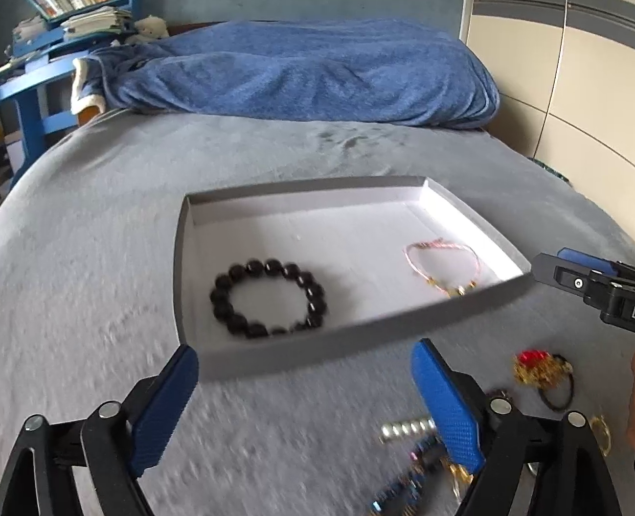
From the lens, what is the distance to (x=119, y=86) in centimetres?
61.5

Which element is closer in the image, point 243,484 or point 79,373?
point 243,484

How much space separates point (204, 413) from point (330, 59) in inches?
37.87

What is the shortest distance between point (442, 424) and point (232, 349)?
0.106 metres

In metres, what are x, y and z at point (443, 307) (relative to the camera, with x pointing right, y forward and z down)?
(0.086, 0.189, 0.033)

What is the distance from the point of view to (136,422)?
0.059 m

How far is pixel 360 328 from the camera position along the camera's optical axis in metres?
0.169

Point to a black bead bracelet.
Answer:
(268,298)

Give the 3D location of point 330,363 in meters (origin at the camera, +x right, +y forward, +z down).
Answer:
(0.009, 0.184, 0.067)

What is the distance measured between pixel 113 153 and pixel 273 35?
729 millimetres

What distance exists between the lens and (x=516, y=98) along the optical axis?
120.0cm

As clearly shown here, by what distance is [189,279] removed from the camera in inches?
8.38

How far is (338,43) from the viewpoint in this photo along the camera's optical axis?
844 millimetres

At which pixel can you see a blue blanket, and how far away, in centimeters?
(296, 75), 74.4 centimeters

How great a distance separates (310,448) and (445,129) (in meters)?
0.983

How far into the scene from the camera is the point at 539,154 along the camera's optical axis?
1147mm

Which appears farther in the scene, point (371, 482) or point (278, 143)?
point (278, 143)

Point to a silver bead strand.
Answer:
(406, 429)

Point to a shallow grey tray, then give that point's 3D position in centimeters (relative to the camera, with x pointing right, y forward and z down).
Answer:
[355, 340], at (2.3, 17.6, 4.9)

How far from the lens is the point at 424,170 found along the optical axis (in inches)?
19.55

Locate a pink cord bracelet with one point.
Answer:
[444,267]
